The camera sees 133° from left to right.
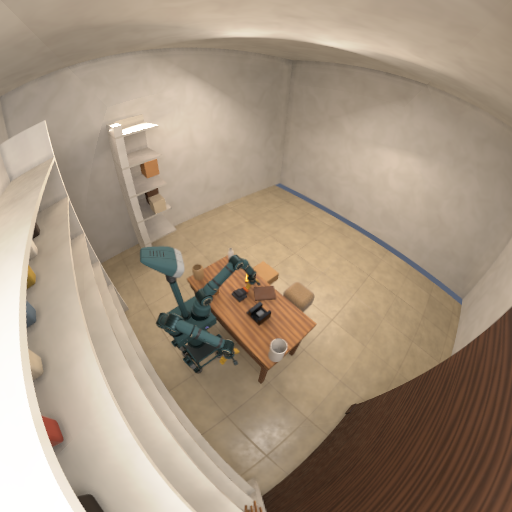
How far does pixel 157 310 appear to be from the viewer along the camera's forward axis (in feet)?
8.944

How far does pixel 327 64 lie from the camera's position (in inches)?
116.11

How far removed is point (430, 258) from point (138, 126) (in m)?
5.319

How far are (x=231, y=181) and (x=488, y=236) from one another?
5136 millimetres

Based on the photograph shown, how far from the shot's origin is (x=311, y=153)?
4419mm

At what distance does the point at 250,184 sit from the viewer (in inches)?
192.34

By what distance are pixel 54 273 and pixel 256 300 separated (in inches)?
64.02

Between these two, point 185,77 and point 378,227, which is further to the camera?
point 378,227

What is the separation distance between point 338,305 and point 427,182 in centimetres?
265.0

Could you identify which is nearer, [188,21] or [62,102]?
[188,21]

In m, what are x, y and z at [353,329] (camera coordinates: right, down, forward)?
(1.312, 0.989, 2.649)

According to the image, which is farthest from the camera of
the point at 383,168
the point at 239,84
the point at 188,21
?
the point at 383,168

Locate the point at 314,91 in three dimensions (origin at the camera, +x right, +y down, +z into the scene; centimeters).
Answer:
(119.7, -336.6, 351.2)

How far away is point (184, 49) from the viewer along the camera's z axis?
2118 millimetres

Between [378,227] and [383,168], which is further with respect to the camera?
[378,227]

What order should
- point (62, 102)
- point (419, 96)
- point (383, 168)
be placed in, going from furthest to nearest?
point (383, 168) > point (419, 96) > point (62, 102)

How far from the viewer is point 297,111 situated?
407.4cm

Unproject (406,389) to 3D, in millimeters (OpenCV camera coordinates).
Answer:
(1074, 952, 1105)

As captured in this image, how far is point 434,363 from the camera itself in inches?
85.01

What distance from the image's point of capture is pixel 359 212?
4233 millimetres

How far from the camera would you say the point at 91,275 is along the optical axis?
4.470ft

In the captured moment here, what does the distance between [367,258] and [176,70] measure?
14.709 feet

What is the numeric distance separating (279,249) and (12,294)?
3576 millimetres
